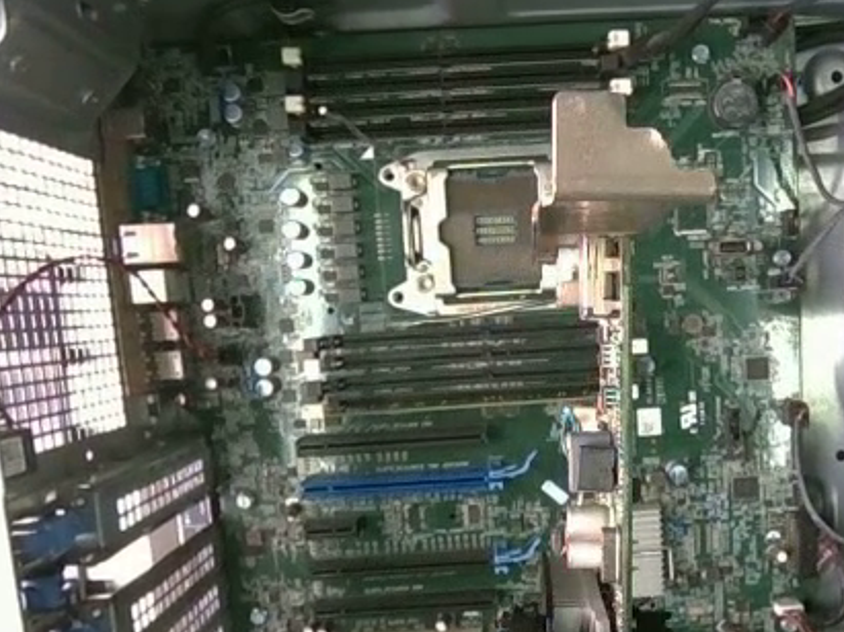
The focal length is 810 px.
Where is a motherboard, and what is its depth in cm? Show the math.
Position in the image: (481, 372)
Opposite edges: (162, 385), (796, 358)
Size in the image = √((796 - 162)² + (385 - 358)²) = 635 px
Actual size ≈ 29.9 cm
Depth = focal length × actual size / size in the image = 810 × 29.9 / 635 = 38.1 cm
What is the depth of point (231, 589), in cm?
39.6
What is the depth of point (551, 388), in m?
0.38
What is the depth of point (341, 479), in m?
0.39
